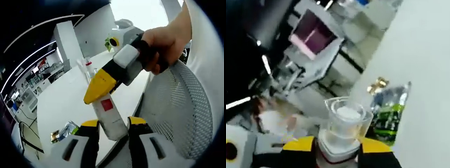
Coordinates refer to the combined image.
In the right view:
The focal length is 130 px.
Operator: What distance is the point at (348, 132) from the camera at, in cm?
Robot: 8.6cm
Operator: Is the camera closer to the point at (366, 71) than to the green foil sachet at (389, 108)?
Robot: Nope
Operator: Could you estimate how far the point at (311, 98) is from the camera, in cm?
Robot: 169.9cm
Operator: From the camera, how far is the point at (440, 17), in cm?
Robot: 31.4cm
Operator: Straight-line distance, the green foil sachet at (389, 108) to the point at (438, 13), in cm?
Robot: 39.4cm
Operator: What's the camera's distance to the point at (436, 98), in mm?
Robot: 206mm
